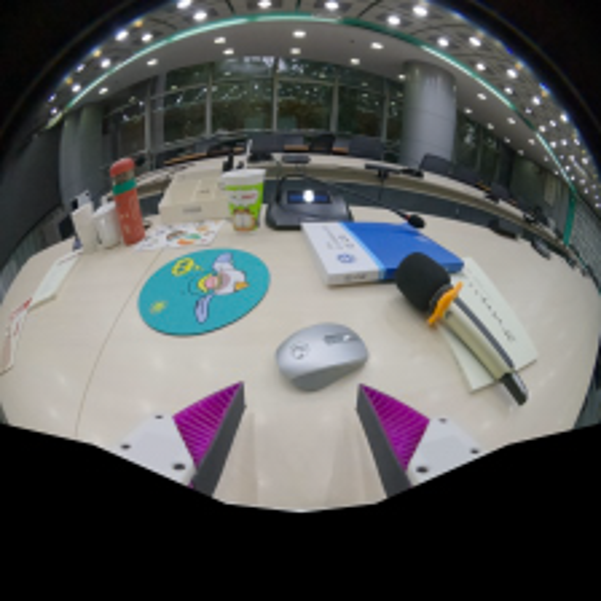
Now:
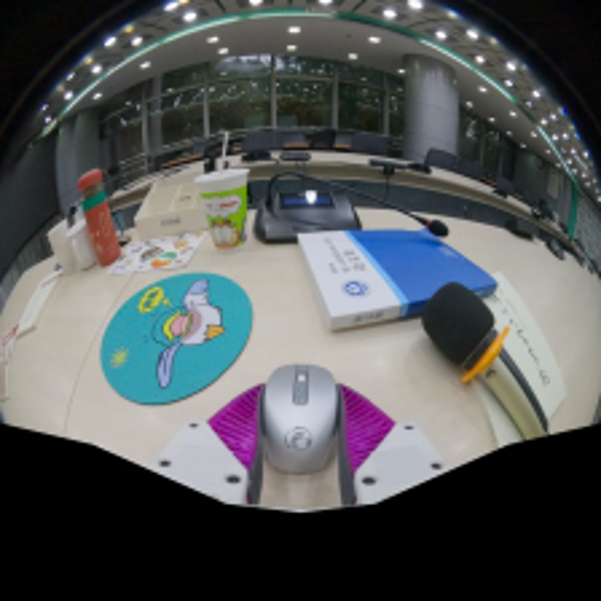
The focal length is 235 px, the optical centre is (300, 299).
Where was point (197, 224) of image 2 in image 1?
[216, 212]
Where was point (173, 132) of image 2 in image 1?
[173, 130]
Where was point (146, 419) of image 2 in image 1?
[185, 346]
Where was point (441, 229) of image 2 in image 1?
[418, 221]
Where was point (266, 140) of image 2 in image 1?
[268, 142]
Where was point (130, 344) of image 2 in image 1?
[168, 297]
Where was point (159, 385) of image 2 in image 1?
[197, 321]
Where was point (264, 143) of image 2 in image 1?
[265, 145]
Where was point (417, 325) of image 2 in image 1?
[393, 287]
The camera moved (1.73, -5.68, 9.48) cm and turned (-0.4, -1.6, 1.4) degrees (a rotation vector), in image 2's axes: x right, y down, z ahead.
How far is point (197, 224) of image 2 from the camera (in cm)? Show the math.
Match in image 1: (216, 212)
Lens distortion: too large to triangulate
Estimated depth ≈ 45.9 cm
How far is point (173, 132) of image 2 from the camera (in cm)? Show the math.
Match in image 1: (173, 130)
Lens distortion: too large to triangulate
Estimated depth ≈ 336.6 cm
